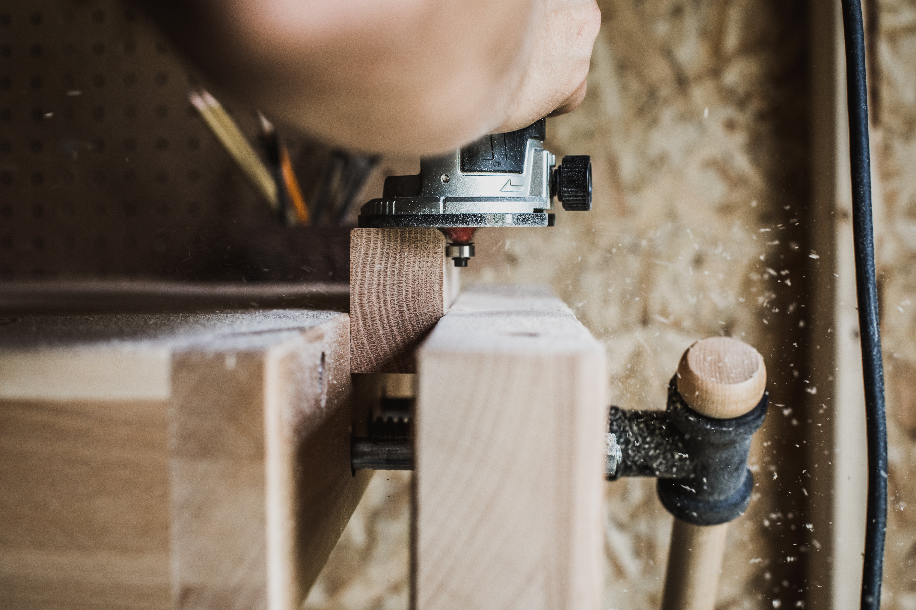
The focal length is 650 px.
[request] What distance separates the spot at pixel x=107, y=393 from the camera (cm)? Leave out the unit.
[reply] 20.3
[request] distance from camera to the metal router base at x=455, y=219 (cm)? Leave out the unit.
[reply] 29.9
[request] depth of the oak wood block at x=396, y=294
Answer in cm. Leave out the unit.
[reply] 29.5
[request] the spot at pixel x=176, y=383 further from lens than the spot at pixel x=703, y=385
(yes/no)
[reply] no
[request] Estimate the distance between the camera and the spot at pixel x=462, y=38. Answer in cm. Leave out the unit.
[reply] 19.0
[request] Can you measure the oak wood block at x=396, y=294 to the metal router base at x=455, y=219 (cm)? Leave out the unit.
[reply] 4.4
